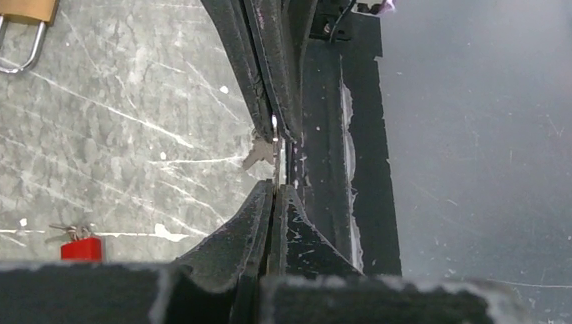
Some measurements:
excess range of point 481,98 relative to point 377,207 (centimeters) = 9
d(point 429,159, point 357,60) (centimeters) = 16
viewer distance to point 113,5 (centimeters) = 51
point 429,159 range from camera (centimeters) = 53
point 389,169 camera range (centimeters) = 51
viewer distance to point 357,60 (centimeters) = 56
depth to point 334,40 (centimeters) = 56
